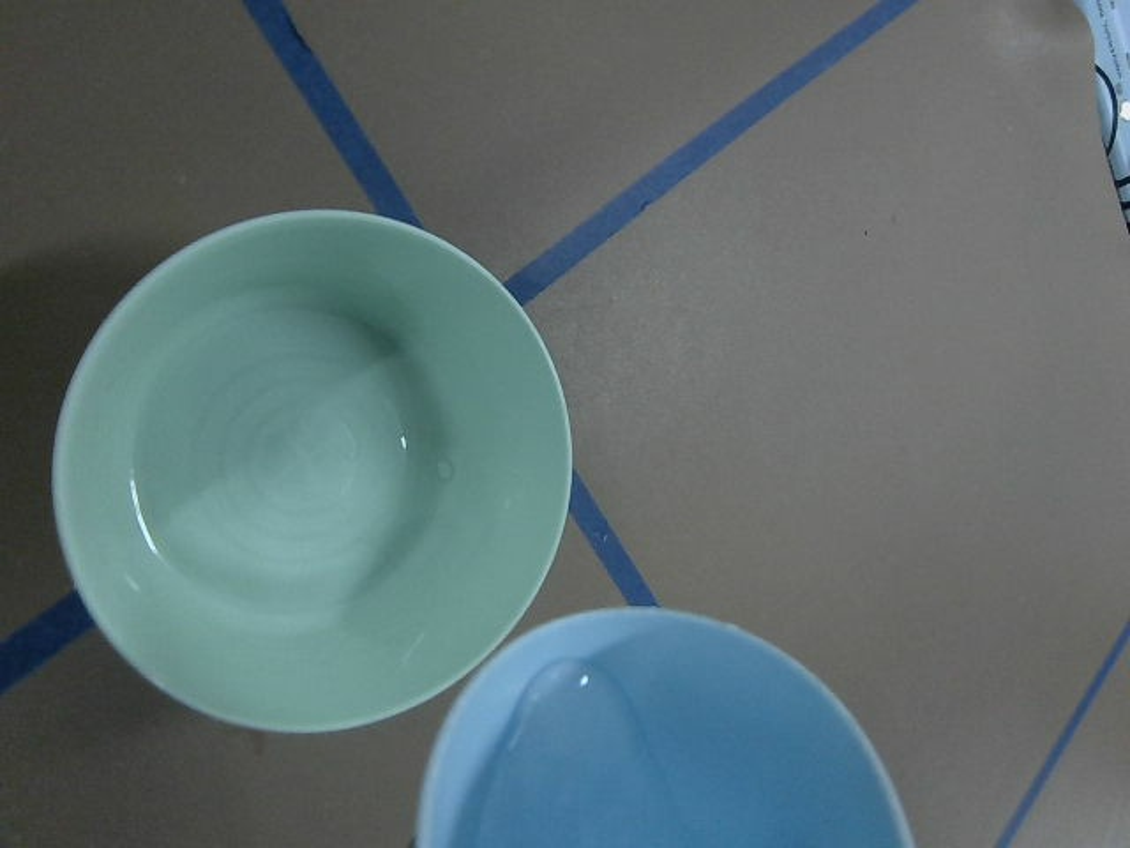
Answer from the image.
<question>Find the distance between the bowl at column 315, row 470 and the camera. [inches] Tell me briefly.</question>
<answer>The depth of the bowl at column 315, row 470 is 8.9 in.</answer>
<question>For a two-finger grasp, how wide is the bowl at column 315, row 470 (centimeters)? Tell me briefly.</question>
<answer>To fit around the bowl at column 315, row 470, the fingers should spread 11.9 cm.</answer>
